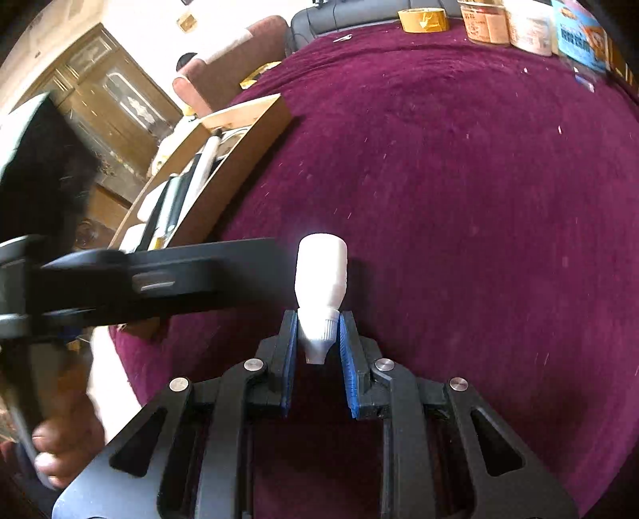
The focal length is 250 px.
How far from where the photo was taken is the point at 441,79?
0.639 feet

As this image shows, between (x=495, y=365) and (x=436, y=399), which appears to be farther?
(x=495, y=365)

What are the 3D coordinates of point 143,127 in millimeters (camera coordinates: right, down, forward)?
(-2135, -1648, 2141)

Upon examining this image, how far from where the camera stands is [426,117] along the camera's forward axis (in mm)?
175

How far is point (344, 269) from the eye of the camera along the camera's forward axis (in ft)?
0.400

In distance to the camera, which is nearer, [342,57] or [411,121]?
[411,121]

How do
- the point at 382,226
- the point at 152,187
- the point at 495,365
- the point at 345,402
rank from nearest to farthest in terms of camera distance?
the point at 495,365 → the point at 345,402 → the point at 382,226 → the point at 152,187

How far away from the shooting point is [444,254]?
122 mm

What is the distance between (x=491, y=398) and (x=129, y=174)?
336.9cm

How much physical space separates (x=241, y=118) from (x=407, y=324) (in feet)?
1.096

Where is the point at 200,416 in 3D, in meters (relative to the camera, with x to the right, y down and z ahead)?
(-0.037, 0.050, 0.061)

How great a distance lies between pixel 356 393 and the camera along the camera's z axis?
7.0cm

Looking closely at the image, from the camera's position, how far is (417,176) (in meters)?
0.151

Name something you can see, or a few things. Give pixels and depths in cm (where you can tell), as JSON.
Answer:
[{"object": "small white plastic bottle", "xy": [321, 275], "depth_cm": 11.5}, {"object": "purple cloth", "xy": [459, 199], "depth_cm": 13.1}, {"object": "cardboard box", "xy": [236, 159], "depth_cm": 21.9}, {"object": "tape roll", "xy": [425, 18]}, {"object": "blue packet", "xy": [578, 43]}]

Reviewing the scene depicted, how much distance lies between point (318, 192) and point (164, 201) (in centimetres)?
18.5

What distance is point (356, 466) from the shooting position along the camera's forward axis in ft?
0.288

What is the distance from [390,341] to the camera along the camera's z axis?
0.114m

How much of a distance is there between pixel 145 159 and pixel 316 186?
3245 millimetres
